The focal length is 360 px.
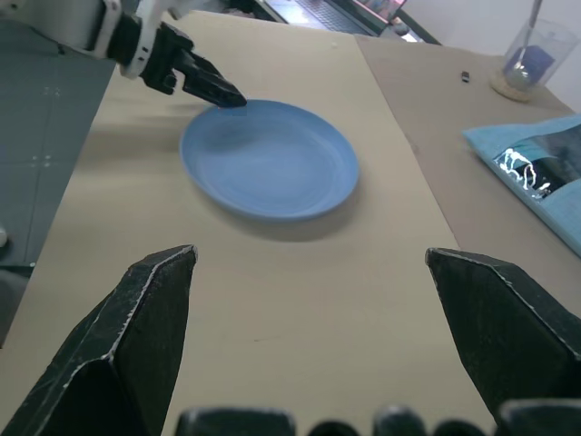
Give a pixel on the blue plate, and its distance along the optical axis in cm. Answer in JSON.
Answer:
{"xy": [268, 160], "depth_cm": 40.0}

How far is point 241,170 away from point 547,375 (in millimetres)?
342

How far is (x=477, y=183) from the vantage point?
0.461 meters

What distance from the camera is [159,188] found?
341 millimetres

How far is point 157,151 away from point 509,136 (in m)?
0.444

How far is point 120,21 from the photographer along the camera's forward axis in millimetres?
323

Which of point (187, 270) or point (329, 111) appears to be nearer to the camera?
point (187, 270)

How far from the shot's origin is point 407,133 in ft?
1.644

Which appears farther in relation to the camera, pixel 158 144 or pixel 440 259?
pixel 158 144

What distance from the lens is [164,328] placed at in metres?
0.075

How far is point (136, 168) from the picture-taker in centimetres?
35.2

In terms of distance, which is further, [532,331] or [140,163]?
[140,163]

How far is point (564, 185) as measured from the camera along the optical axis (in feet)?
1.399

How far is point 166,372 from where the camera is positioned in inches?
2.94

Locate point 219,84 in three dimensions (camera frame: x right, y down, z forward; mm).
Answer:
(-73, -147, 392)

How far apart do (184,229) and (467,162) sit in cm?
39.0

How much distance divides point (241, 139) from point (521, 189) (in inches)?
13.53

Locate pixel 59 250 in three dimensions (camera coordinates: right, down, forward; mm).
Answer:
(-181, 26, 285)
